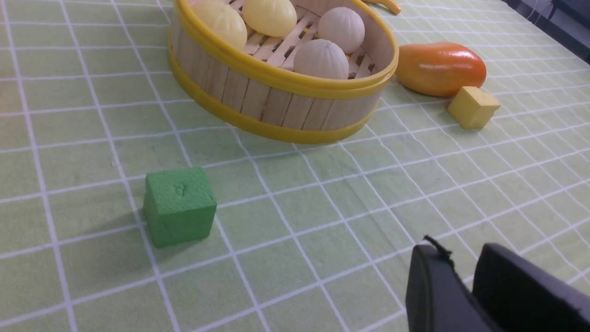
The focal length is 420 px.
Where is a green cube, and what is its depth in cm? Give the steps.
Location: (179, 198)
Opposite edges: (172, 169), (187, 241)
Apparent size = √((187 − 172)² + (241 − 169)²) = 74 px
Physical size ≈ 4.7 cm
Depth = focal length × physical size / apparent size = 420 × 4.7 / 74 = 26.7 cm
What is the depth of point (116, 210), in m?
0.268
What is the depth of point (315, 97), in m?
0.339
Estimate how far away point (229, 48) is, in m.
0.323
